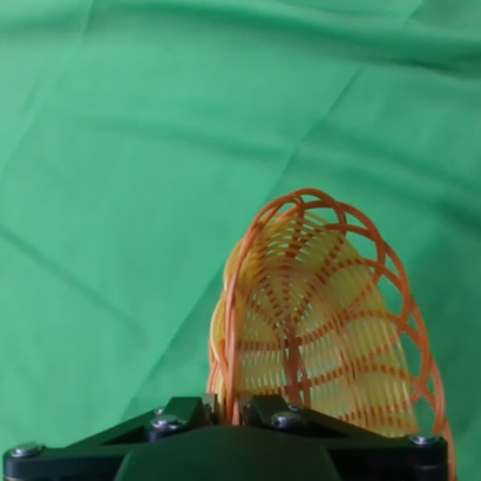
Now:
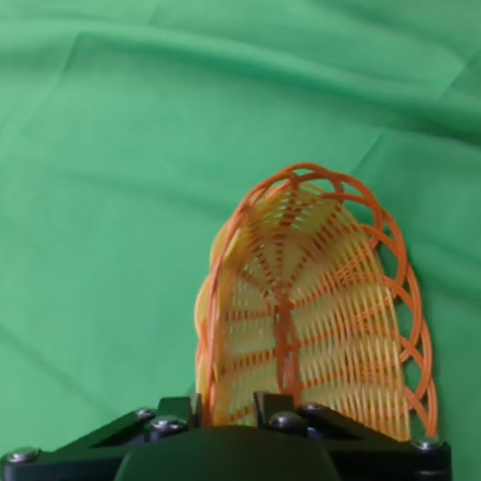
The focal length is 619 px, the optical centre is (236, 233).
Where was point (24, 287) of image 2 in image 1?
[59, 221]
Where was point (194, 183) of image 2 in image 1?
[197, 122]
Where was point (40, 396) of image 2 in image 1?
[75, 312]
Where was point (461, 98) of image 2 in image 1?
[428, 29]
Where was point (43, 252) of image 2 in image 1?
[73, 189]
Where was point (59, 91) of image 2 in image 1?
[82, 50]
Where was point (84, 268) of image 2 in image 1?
[108, 202]
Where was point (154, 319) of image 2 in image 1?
[167, 242]
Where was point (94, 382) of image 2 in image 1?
[119, 299]
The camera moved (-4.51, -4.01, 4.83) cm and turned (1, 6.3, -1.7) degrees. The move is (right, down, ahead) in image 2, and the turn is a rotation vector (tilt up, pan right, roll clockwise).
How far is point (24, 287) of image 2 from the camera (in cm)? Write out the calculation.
Same point in image 1: (59, 221)
Lens distortion: small
Corrected for the turn = (59, 221) rotated by (-1, -6.3, 1.7) degrees = (-17, 225)
Shift in y = 225 − 287 = -62 px
Pixels from centre = 225 − 233 = -8 px
Depth = (focal length × move down − pixels from centre × move ahead) ÷ shift = (619 × (-4.01) − (-8) × 4.83) ÷ (-62) = (-2482.19 − (-38.64)) ÷ (-62) = -2443.55 ÷ (-62) = 39.4 cm
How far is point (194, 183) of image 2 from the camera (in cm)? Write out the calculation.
Same point in image 1: (197, 122)
Lens distortion: small
Corrected for the turn = (197, 122) rotated by (-1, -6.3, 1.7) degrees = (131, 130)
Shift in x = 131 − 194 = -63 px
Pixels from centre = 131 − 236 = -105 px
Depth = (focal length × move right − pixels from centre × move ahead) ÷ shift = (619 × (-4.51) − (-105) × 4.83) ÷ (-63) = (-2791.69 − (-507.15)) ÷ (-63) = -2284.54 ÷ (-63) = 36.3 cm
